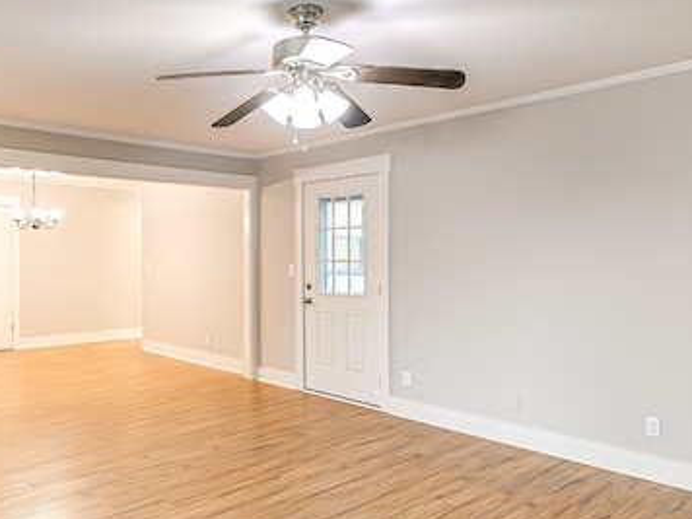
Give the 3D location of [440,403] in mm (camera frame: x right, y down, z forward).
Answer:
(724, 1174, 4895)

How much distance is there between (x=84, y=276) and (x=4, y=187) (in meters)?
1.80

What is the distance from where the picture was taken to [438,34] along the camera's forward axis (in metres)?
3.08

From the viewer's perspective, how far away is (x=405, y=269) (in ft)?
16.7

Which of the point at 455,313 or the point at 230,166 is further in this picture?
the point at 230,166

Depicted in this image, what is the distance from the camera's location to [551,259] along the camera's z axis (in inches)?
172

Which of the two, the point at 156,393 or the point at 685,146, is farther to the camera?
the point at 156,393

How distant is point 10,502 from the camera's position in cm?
291

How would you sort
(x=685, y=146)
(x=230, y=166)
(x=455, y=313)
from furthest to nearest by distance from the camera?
(x=230, y=166), (x=455, y=313), (x=685, y=146)

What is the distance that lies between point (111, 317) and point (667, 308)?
761 centimetres

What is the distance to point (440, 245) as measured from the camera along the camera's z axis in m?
4.90

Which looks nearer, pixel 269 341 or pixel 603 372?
pixel 603 372

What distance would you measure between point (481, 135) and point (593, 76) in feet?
2.87

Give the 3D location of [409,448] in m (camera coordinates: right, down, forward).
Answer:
(0.42, 1.36, 4.29)

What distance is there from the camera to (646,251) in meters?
3.98

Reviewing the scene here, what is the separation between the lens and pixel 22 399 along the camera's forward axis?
16.6ft

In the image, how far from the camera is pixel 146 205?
310 inches

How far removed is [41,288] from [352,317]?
207 inches

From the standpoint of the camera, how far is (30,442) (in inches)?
153

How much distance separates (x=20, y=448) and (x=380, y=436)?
267 centimetres

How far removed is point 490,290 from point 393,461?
4.92 ft

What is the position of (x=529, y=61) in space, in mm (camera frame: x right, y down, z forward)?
(1012, -1136, 3617)

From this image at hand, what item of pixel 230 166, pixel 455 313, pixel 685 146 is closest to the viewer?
pixel 685 146
